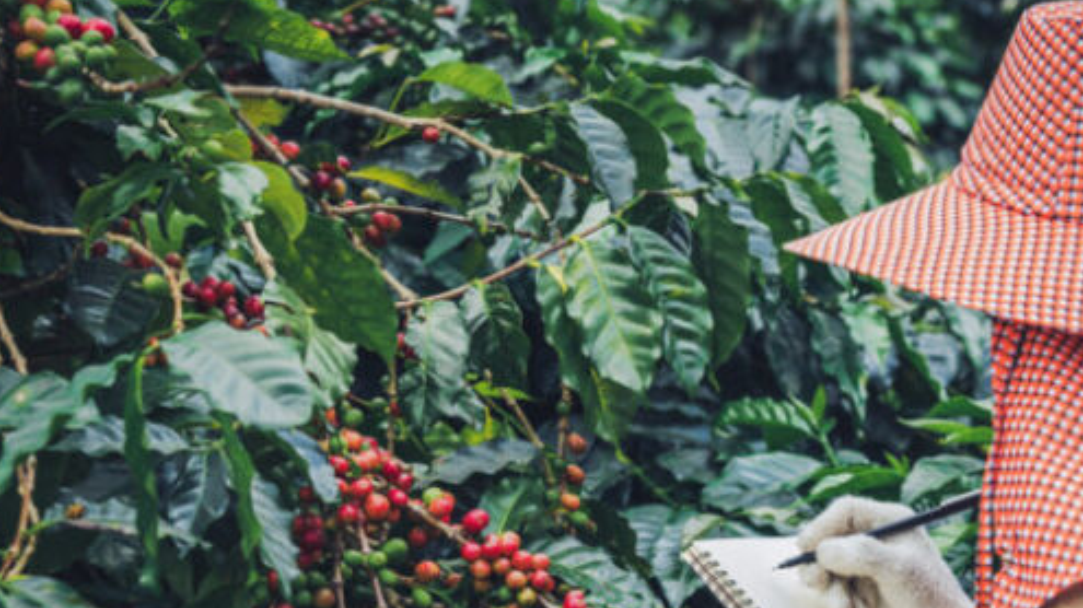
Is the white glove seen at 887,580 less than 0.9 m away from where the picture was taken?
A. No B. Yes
A
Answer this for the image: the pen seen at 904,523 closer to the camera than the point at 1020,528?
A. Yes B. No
B
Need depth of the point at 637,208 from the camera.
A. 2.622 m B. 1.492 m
B
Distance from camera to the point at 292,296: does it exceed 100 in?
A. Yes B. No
B
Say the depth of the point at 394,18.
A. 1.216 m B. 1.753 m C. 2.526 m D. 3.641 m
B
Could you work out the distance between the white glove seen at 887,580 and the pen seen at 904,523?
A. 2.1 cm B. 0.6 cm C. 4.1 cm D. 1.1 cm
C
